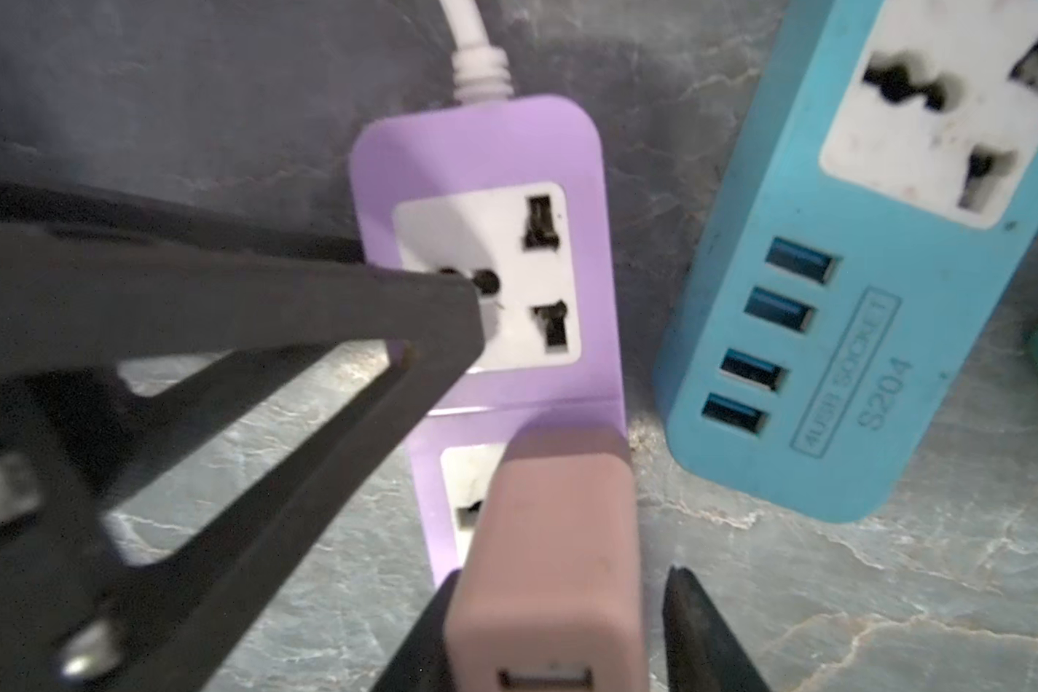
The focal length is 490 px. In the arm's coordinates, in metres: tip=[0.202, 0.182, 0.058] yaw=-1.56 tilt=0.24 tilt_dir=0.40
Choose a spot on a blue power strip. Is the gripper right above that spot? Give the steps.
Blue power strip: at (976, 10)
Where the gripper would land: (561, 599)
Offset right in the image ≈ 0.066 m
Offset up in the image ≈ 0.098 m
Image right, in the arm's axes = (cos(yaw), sin(yaw)) = (cos(-1.56), sin(-1.56)) = (0.011, -1.000)
Image up, in the arm's axes = (-sin(yaw), cos(yaw)) = (1.000, 0.011)
Move = offset right × image right + offset up × image up = 0.066 × (0.011, -1.000) + 0.098 × (1.000, 0.011) = (0.099, -0.065) m
Target = tip + move = (0.202, 0.182) + (0.099, -0.065) = (0.301, 0.117) m
Length of the move = √(0.099² + (-0.065)²) = 0.118 m
Lined up (within 0.02 m)? 0.118 ≥ 0.02, so no
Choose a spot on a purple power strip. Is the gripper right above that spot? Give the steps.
Purple power strip: at (529, 140)
Where the gripper would land: (561, 599)
Offset right in the image ≈ -0.007 m
Offset up in the image ≈ 0.079 m
Image right, in the arm's axes = (cos(yaw), sin(yaw)) = (cos(-1.56), sin(-1.56)) = (0.011, -1.000)
Image up, in the arm's axes = (-sin(yaw), cos(yaw)) = (1.000, 0.011)
Move = offset right × image right + offset up × image up = -0.007 × (0.011, -1.000) + 0.079 × (1.000, 0.011) = (0.079, 0.008) m
Target = tip + move = (0.202, 0.182) + (0.079, 0.008) = (0.281, 0.190) m
Length of the move = √(0.079² + 0.008²) = 0.079 m
Lined up (within 0.02 m)? 0.079 ≥ 0.02, so no
